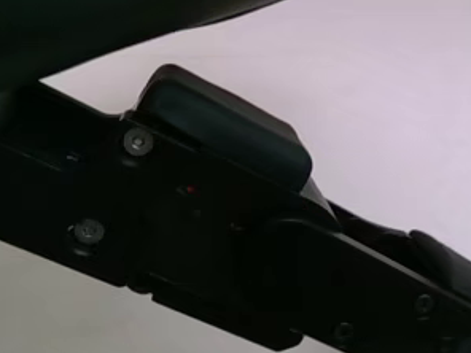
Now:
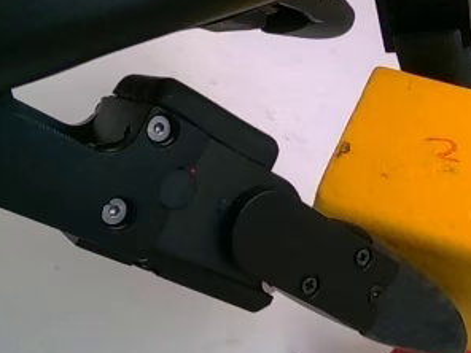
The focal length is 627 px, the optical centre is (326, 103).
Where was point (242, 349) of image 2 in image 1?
out of view
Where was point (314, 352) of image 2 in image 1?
out of view
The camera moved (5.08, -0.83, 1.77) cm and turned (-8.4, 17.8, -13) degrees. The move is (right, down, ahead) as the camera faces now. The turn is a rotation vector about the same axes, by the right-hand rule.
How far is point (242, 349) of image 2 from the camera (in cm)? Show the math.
In image 1: out of view, so can't triangulate
Depth ≈ 23.0 cm
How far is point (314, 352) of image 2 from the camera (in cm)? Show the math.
In image 1: out of view, so can't triangulate
Depth ≈ 24.1 cm
